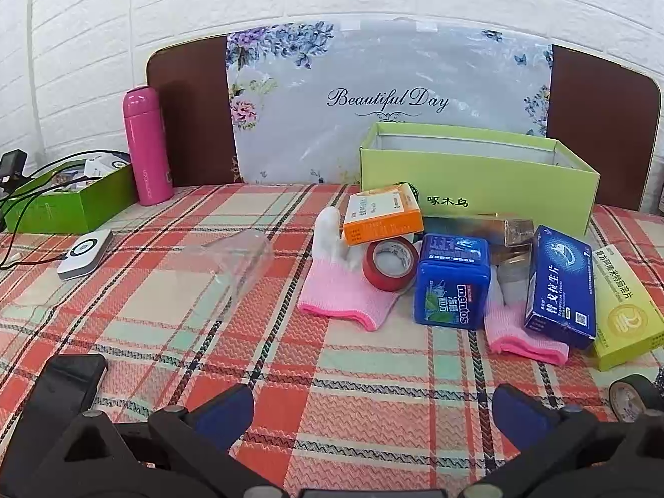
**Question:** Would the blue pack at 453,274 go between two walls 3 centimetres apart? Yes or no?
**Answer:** No

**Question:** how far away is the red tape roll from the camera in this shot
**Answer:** The camera sees the red tape roll at a depth of 31.1 centimetres.

